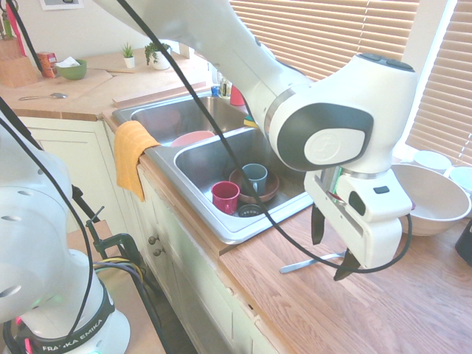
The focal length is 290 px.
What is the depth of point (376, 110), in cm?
31.8
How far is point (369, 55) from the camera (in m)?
0.319
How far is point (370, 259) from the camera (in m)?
0.374
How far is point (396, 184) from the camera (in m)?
0.379
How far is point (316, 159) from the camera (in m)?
0.320
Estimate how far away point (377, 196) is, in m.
0.359
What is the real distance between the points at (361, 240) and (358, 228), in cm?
1.6
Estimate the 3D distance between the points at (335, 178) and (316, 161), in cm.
8.4
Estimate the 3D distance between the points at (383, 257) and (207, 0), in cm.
35.9
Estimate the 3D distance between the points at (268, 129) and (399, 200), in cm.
18.6
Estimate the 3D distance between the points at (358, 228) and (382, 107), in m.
0.169
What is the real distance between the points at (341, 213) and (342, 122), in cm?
17.7
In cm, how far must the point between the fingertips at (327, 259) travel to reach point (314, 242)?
4.0
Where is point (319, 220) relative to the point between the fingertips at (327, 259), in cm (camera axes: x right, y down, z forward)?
-1.5, -7.3, -0.6
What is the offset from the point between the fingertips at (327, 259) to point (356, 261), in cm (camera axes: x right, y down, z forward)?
1.9, -2.2, -8.3
